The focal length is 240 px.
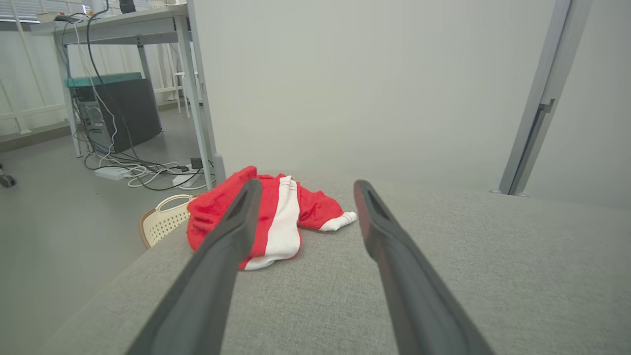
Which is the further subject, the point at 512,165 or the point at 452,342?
the point at 512,165

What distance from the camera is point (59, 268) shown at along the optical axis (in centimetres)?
79.1

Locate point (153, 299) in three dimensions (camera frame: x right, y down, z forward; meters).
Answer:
(-0.169, 0.132, 0.240)

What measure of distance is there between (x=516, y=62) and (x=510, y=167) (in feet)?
0.911

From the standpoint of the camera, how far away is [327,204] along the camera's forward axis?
34.6cm

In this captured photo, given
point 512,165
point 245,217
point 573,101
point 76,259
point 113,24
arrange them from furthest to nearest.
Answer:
point 113,24 > point 76,259 > point 512,165 > point 573,101 > point 245,217

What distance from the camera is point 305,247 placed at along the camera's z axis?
30.1cm

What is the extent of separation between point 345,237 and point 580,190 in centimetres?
74.6

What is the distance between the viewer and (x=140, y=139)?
1818 millimetres

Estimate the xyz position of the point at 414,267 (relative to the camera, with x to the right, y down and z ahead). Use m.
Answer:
(0.027, 0.027, 0.066)

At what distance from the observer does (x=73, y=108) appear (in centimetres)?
150.8

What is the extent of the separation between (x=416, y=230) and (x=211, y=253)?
308 mm

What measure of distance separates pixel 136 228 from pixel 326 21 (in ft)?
3.510

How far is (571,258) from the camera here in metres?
0.267

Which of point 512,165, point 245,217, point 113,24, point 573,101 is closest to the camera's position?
point 245,217

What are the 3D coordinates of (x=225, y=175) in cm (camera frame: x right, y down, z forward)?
(-38.5, 2.1, 100.8)

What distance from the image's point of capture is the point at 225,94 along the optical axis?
0.857m

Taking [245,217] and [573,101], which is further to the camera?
[573,101]

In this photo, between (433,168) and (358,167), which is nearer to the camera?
(433,168)

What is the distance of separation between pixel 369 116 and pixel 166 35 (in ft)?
3.929

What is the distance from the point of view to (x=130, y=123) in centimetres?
171.7

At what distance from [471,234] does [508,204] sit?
14.3 cm

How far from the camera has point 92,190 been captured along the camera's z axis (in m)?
1.264
